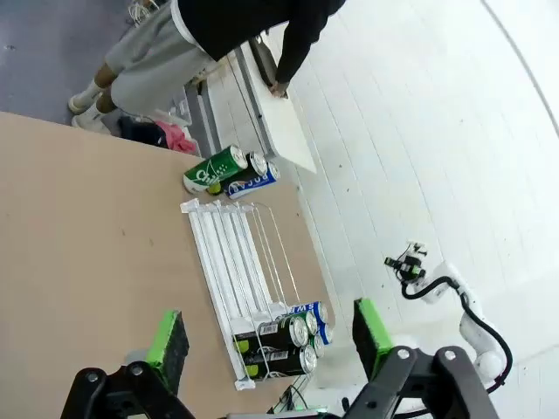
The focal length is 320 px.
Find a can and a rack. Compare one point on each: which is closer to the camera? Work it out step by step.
Can: pixel (225, 163), depth ~ 57.1 cm
Rack: pixel (243, 300), depth ~ 65.8 cm
Comparison: 57.1 < 65.8
Answer: can
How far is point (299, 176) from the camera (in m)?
2.238
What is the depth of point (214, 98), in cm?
259.6
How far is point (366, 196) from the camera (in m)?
2.060
